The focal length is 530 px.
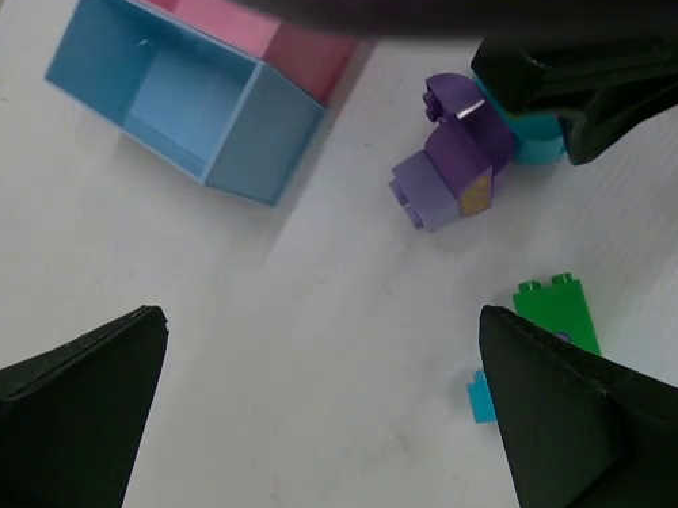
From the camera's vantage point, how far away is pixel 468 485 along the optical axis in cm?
28.4

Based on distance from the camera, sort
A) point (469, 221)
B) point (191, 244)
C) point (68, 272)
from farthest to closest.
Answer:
point (68, 272), point (191, 244), point (469, 221)

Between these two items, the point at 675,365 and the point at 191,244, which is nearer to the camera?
the point at 675,365

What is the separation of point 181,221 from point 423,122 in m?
0.19

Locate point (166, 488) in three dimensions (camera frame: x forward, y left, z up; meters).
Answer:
(0.368, 0.121, -0.165)

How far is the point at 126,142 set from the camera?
41.7 centimetres

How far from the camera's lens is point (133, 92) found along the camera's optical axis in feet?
1.33

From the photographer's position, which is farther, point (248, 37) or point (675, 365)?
point (248, 37)

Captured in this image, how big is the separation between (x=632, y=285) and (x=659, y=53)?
15.3 centimetres

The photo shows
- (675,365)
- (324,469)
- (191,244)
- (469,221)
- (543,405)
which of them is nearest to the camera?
(543,405)

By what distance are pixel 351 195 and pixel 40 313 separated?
29.3 centimetres

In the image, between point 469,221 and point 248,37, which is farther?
point 248,37

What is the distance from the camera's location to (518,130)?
0.25 meters

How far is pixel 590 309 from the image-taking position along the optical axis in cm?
26.8

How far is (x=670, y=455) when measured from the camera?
6.3 cm

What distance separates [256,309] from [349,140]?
12.5cm

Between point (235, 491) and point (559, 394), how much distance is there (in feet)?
0.98

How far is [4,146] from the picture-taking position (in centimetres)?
48.2

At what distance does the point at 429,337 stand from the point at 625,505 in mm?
228

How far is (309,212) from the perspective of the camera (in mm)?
342

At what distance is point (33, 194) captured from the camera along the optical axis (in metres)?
0.46

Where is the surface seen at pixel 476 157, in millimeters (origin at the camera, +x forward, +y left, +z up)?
(244, -63, 44)

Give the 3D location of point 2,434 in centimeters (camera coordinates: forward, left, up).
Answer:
(8.0, 5.2, -2.8)
